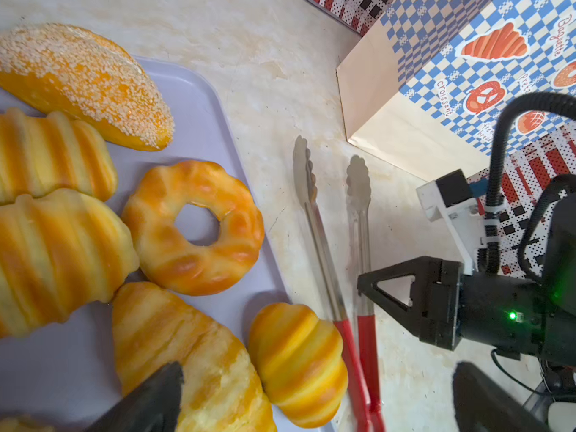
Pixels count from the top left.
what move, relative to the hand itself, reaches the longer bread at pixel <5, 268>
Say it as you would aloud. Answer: fourteen centimetres left; one centimetre up; four centimetres forward
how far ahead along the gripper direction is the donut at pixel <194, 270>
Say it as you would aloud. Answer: ten centimetres
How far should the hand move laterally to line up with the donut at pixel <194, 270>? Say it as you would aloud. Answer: eight centimetres left
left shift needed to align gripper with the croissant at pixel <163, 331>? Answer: yes
